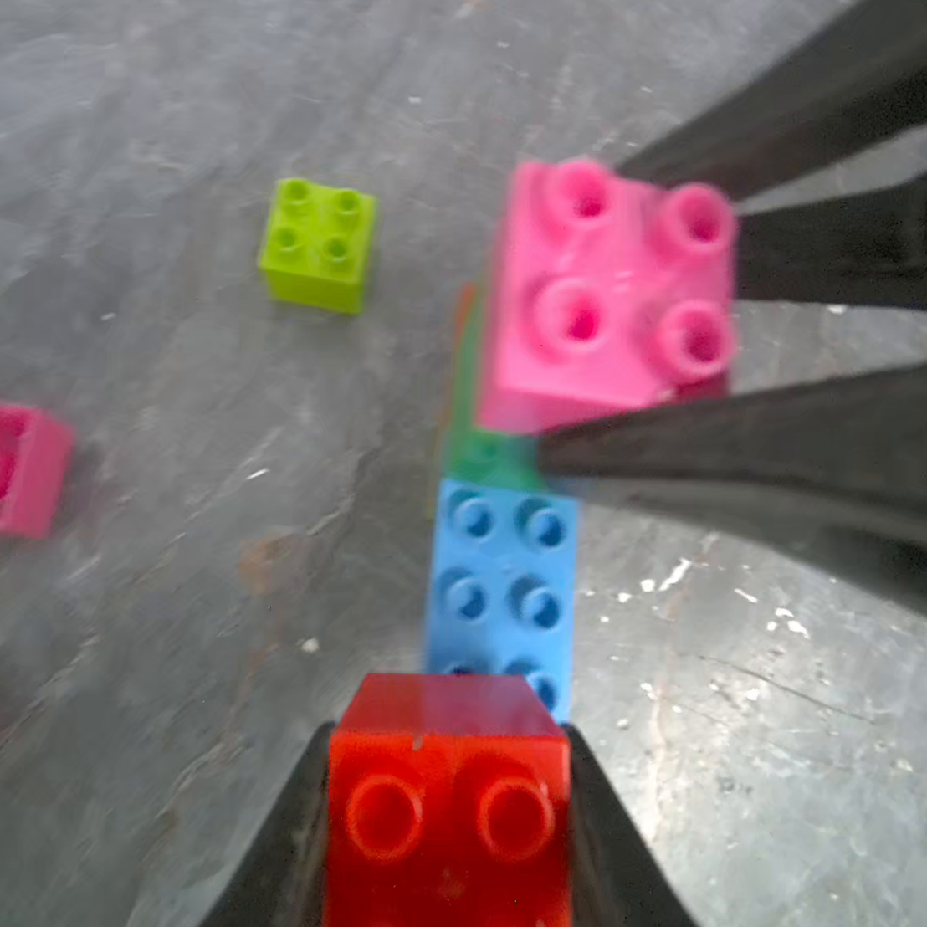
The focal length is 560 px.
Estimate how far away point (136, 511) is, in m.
0.17
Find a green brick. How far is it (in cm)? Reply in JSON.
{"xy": [321, 219], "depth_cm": 18.3}
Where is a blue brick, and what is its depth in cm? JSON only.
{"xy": [499, 600], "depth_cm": 11.9}
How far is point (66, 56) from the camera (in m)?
0.21
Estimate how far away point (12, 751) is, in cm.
15.5
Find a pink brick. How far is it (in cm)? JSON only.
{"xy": [612, 335], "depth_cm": 7.3}
